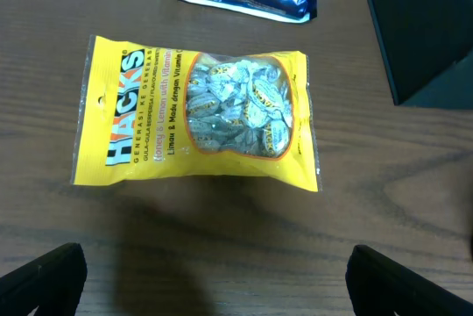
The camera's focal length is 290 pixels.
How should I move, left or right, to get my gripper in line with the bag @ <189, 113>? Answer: left
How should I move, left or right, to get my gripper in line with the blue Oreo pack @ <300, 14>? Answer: right
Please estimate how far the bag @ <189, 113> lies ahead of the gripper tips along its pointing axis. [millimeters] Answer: roughly 109 millimeters
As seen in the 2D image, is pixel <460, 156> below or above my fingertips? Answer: above
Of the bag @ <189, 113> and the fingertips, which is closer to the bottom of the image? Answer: the fingertips
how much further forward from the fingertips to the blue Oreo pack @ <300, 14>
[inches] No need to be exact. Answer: roughly 9 inches
